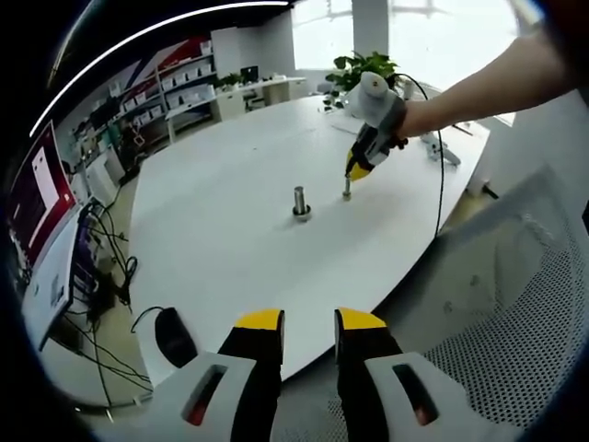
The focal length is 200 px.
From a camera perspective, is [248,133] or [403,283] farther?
[248,133]

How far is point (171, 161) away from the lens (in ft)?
2.22

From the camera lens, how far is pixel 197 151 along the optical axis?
695mm

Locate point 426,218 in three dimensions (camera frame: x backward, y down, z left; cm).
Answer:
(-36.3, -1.2, -25.8)

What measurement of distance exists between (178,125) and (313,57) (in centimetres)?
361.5

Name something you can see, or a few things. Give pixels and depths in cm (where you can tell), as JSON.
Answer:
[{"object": "black mouse", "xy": [175, 337], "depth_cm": 21.2}, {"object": "grey mesh chair", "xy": [514, 305]}, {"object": "monitor", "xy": [38, 199]}, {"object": "potted plant", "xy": [363, 68], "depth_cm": 74.3}, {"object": "washer", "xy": [347, 191], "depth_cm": 40.8}, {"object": "stud", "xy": [302, 201], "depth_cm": 35.0}]

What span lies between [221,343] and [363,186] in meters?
0.43

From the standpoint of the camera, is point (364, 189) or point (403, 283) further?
point (364, 189)

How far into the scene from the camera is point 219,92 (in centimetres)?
253.8

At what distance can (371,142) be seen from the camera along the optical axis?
0.988 feet

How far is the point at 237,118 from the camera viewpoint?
98.0 centimetres

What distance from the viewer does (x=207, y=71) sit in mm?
3236

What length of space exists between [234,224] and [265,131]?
53.8 centimetres

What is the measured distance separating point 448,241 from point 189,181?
0.71 metres

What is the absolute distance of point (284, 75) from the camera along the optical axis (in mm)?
3442

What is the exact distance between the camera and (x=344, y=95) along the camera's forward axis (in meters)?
0.82

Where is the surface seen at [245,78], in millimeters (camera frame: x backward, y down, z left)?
(-2712, -2671, 1128)

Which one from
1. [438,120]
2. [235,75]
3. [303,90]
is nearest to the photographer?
[438,120]
